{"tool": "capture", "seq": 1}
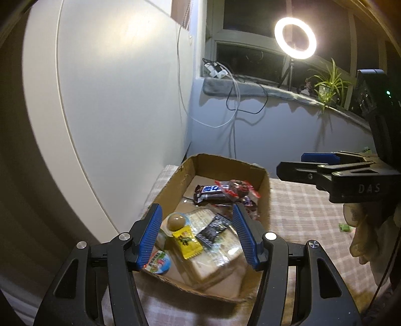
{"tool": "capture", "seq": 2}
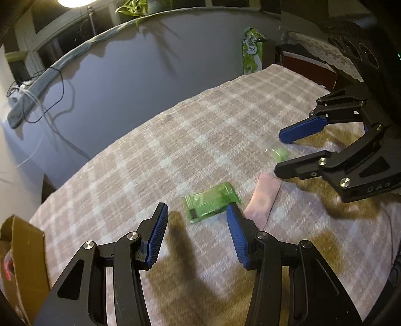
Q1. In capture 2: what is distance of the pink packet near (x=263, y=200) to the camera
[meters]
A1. 0.120 metres

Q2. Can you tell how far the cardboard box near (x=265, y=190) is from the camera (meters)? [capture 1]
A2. 0.267 metres

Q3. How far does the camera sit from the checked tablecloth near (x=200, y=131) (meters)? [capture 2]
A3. 0.185 metres

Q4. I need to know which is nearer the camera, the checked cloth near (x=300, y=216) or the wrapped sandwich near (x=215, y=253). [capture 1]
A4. the wrapped sandwich

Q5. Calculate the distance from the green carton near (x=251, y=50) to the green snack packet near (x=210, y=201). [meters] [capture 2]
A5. 0.797 metres

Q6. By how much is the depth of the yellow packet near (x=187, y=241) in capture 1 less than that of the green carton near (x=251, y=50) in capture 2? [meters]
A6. 0.388 metres

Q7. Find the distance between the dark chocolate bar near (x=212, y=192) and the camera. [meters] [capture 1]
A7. 0.286 metres

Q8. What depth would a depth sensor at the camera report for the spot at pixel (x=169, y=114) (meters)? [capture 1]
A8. 0.398 metres

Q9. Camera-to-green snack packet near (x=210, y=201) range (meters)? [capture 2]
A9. 0.129 metres

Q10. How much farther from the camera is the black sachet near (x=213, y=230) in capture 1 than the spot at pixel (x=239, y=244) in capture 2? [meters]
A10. 0.115 metres

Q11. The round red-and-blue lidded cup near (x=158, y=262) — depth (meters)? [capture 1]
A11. 0.178 metres

